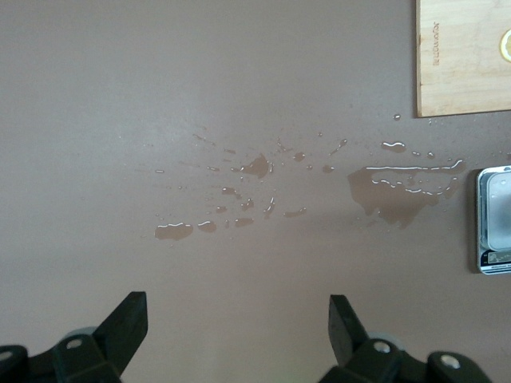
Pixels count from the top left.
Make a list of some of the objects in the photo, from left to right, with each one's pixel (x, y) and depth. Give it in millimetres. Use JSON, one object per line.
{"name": "wooden cutting board", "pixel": [464, 46], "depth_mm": 525}
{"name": "silver kitchen scale", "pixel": [493, 184], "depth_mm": 536}

